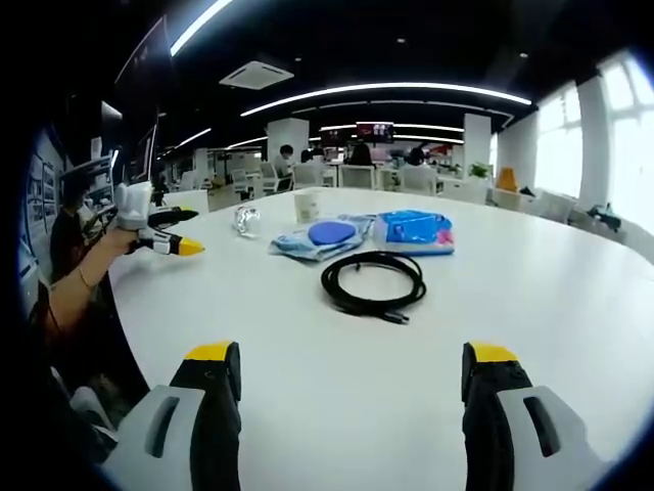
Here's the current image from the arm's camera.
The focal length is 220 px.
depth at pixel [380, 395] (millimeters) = 133
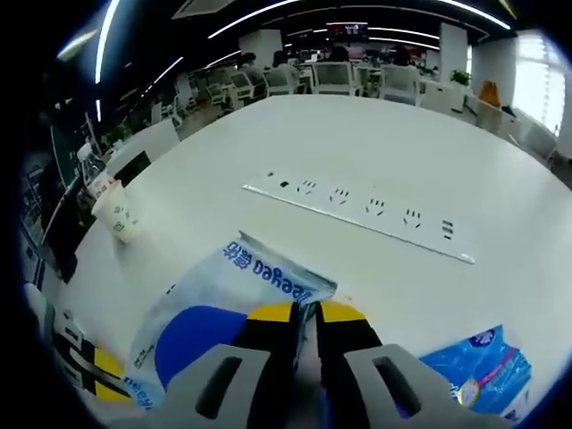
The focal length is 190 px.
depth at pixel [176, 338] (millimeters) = 104
